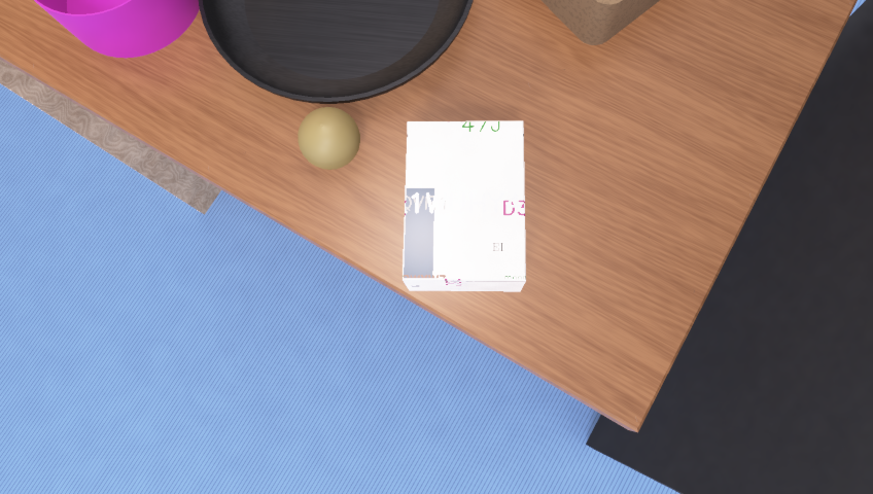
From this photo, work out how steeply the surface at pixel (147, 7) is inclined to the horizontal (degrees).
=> 90 degrees
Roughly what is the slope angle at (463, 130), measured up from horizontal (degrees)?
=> 0 degrees
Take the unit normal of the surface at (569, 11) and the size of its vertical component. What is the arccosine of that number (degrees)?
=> 90 degrees
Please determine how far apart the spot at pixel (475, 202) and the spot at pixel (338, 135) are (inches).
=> 4 inches
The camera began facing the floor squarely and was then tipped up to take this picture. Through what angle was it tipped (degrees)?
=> 14 degrees
